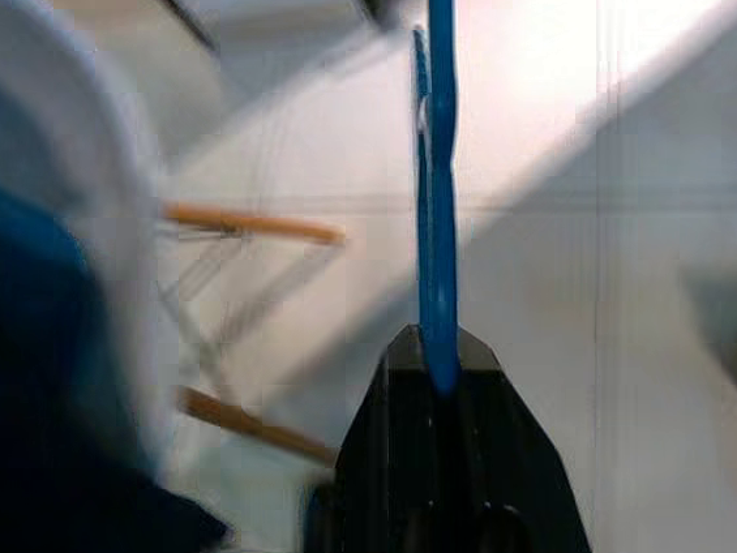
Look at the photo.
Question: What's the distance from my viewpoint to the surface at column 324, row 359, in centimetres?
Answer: The distance from the camera to the surface at column 324, row 359 comes out to 82.8 cm.

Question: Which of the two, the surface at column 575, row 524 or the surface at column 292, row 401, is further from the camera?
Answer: Between the surface at column 575, row 524 and the surface at column 292, row 401, the object deeper in the scene is the surface at column 292, row 401.

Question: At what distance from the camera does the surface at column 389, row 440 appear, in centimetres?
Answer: The depth of the surface at column 389, row 440 is 7.0 cm.

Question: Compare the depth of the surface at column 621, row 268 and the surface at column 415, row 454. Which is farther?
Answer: Checking the surface at column 621, row 268 against the surface at column 415, row 454, the farther from the camera turns out to be the surface at column 621, row 268.

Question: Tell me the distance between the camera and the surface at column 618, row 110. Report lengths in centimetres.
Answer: The range from the camera to the surface at column 618, row 110 is 76.8 cm.

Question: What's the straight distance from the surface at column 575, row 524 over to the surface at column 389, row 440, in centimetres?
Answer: The surface at column 575, row 524 and the surface at column 389, row 440 are 2.5 cm apart.

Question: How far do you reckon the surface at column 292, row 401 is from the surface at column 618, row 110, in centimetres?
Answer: From the surface at column 292, row 401 to the surface at column 618, row 110 it is 65.3 cm.

